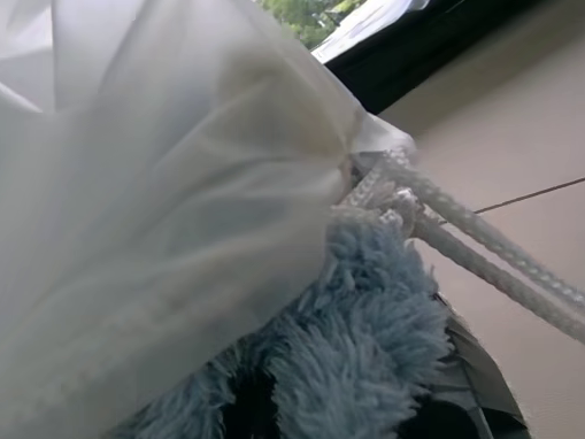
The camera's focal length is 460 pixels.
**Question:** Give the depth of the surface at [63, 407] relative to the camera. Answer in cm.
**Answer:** 6.1 cm

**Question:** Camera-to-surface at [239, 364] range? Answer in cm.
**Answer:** 6.2 cm

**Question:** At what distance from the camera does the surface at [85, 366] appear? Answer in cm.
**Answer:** 6.1 cm

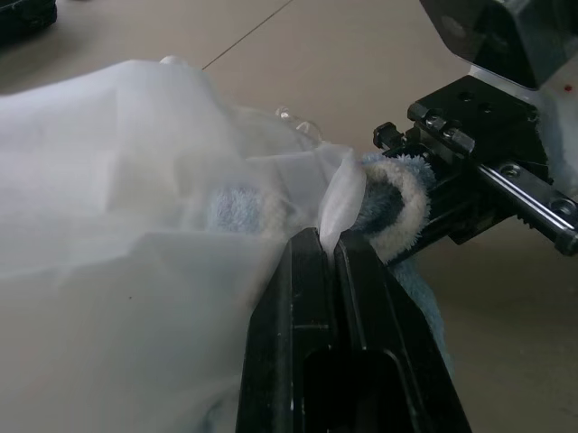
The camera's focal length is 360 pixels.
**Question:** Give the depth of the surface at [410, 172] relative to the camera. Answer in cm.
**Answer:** 11.0 cm

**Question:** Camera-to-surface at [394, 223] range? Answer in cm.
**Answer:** 10.5 cm

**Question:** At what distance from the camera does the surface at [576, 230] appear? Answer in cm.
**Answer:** 10.0 cm

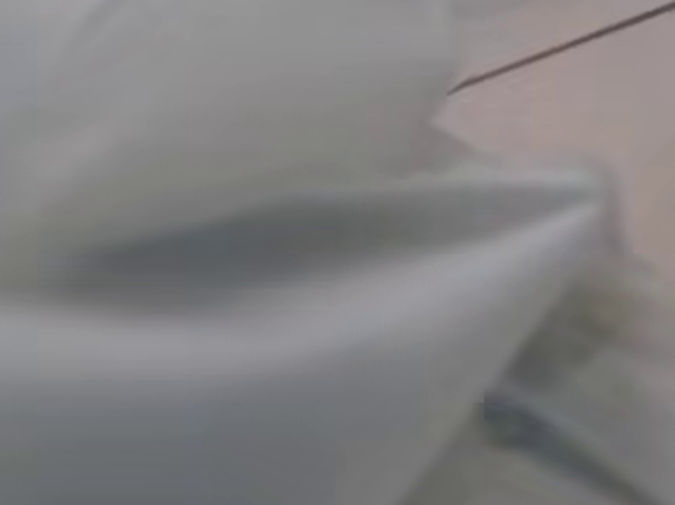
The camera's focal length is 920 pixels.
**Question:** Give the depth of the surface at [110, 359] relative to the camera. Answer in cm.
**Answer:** 15.3 cm

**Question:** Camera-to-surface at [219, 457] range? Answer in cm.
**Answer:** 12.4 cm

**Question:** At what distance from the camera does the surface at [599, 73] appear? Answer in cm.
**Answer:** 17.6 cm

